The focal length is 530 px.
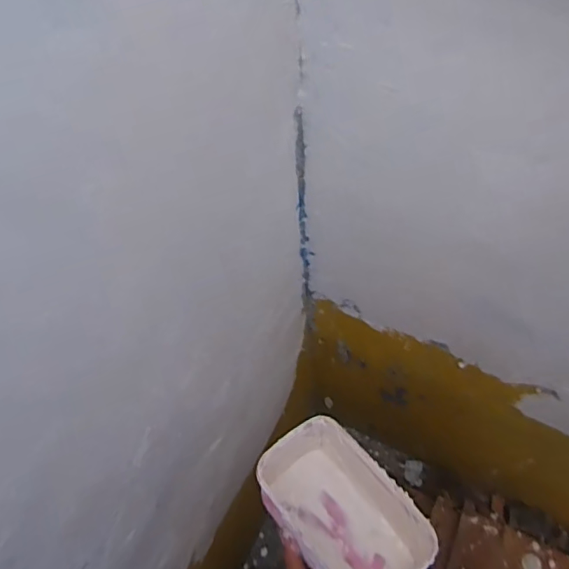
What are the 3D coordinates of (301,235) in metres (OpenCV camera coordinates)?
(0.029, -0.078, 0.822)

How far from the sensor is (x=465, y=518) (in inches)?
55.63

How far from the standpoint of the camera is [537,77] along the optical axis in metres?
0.453

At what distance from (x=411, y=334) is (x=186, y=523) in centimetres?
47.3

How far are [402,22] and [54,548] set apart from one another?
549 millimetres

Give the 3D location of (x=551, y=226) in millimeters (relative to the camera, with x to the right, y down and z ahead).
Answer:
(310, -68, 591)

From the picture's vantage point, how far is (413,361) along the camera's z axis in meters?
1.025

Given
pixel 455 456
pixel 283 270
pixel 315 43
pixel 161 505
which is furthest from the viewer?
pixel 455 456

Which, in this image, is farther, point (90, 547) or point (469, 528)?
point (469, 528)

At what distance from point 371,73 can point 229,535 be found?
1.266m

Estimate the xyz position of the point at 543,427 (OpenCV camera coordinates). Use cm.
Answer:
(50.6, 27.9, 101.5)

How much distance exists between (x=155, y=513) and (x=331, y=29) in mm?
603

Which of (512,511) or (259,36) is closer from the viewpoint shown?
(259,36)

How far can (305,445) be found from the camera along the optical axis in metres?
0.652

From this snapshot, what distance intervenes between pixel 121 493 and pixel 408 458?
1139mm

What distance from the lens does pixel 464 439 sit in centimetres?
123.4

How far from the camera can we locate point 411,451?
1507 millimetres

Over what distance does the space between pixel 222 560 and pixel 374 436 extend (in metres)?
0.521

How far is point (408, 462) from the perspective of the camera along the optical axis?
152.2cm

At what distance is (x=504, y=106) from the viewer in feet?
1.614

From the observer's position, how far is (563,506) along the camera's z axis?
131.6 centimetres

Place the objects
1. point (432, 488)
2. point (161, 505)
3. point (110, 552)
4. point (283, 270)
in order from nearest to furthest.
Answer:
point (110, 552) → point (161, 505) → point (283, 270) → point (432, 488)
